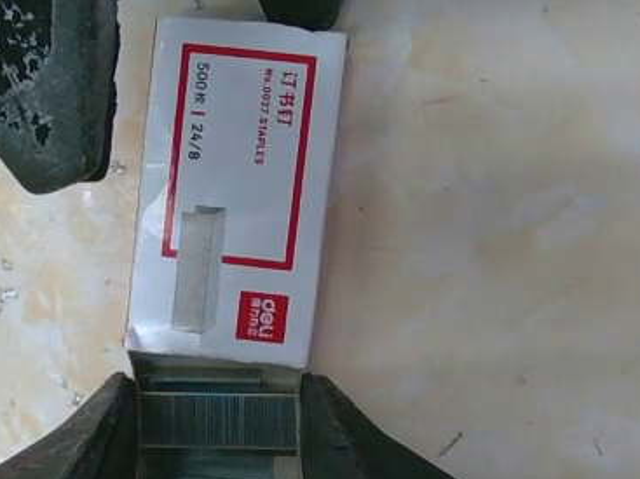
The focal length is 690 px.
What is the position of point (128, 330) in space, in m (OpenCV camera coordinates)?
(-0.040, 0.019, 0.139)

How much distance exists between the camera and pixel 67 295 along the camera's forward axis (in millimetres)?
148

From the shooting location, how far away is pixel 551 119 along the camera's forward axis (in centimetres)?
15.4

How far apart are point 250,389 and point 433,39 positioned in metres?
0.084

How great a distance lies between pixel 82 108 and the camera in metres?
0.073

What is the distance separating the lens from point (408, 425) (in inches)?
6.02

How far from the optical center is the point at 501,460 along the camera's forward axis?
15.4cm

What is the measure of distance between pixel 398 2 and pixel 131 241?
0.252 feet

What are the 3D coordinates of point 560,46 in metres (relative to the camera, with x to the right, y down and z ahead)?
(0.050, -0.041, 0.154)

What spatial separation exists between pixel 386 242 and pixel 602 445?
2.61 inches

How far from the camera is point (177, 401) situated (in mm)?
138

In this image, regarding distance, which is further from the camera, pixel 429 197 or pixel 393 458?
pixel 429 197

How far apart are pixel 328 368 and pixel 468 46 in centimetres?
7.5

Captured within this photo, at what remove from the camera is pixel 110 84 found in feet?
0.245

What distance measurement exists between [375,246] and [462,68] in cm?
4.2

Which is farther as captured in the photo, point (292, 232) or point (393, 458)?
point (292, 232)

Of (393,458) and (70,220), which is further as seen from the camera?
(70,220)

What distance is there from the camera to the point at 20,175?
0.266 feet

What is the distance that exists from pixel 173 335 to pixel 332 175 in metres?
0.049

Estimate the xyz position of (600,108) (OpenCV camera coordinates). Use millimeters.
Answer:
(59, -27, 155)

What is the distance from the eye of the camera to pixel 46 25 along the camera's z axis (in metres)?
0.068
